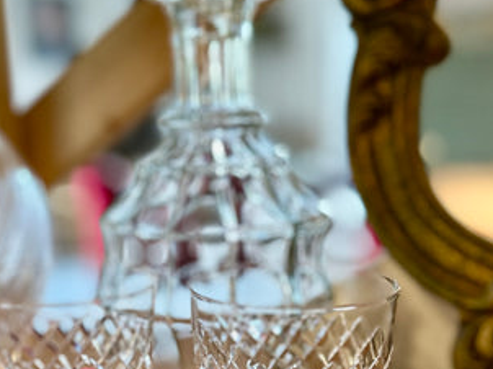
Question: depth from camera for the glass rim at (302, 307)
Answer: I'd say 511 millimeters.

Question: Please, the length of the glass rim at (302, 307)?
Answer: I'd put the glass rim at (302, 307) at 73 millimeters.

